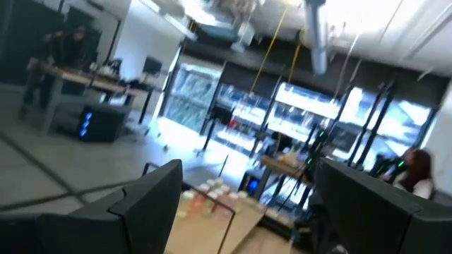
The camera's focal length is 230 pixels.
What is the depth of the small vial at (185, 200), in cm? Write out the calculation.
Real size ≈ 6.7 cm
Opposite edges: (180, 217), (189, 190)
Size in pixels = √((189 - 180)² + (217 - 190)²) = 28 px
Distance = focal length × real size / size in pixels = 230 × 6.7 / 28 = 55.0 cm
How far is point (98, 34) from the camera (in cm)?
270.5
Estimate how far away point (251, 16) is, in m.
3.023
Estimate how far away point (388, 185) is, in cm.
7.4
